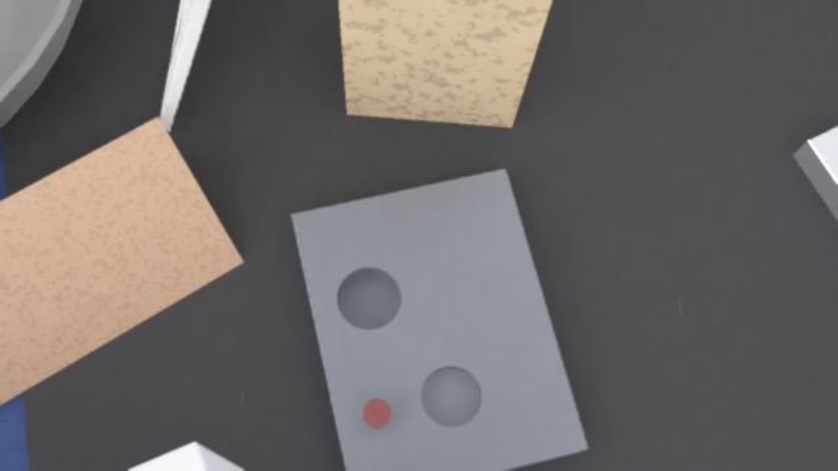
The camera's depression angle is 71°.
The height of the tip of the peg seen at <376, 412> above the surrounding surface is 0.7 cm.
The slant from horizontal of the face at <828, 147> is 0°.
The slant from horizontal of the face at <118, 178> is 40°.
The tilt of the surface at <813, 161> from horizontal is 89°.
